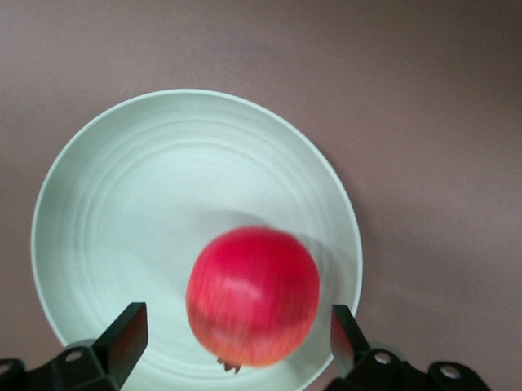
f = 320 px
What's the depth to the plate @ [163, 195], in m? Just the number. 0.232
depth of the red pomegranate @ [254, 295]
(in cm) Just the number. 15.8
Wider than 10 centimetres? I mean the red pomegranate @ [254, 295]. No
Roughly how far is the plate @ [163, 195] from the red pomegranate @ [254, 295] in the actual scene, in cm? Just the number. 11.2
